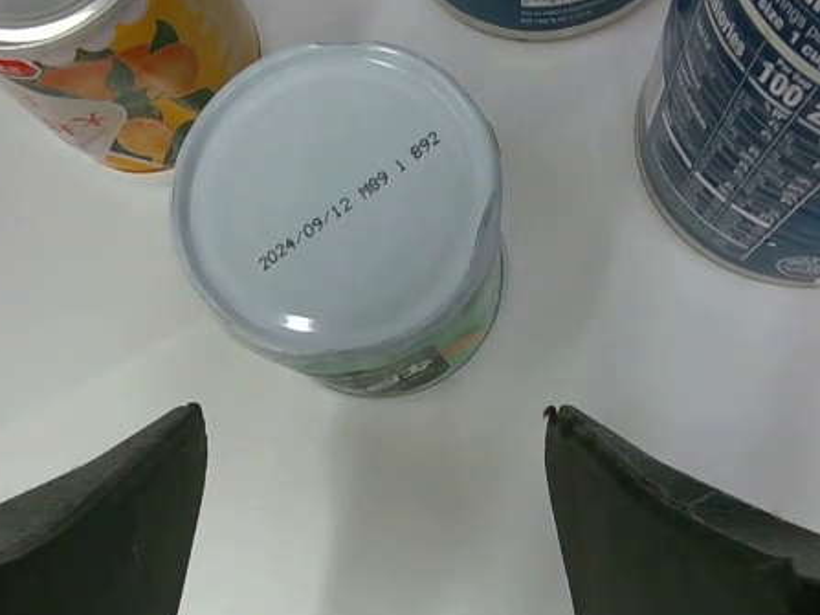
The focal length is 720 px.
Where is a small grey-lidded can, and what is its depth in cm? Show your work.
Position in the image: (340, 204)
Edges: (173, 225), (501, 217)
Apparent size = √((501 − 173)² + (225 − 217)²) = 328 px
Physical size ≈ 6.3 cm
Depth = focal length × physical size / apparent size = 720 × 6.3 / 328 = 13.8 cm
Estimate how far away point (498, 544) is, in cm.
18.3
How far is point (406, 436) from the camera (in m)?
0.193
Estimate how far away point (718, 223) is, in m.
0.168
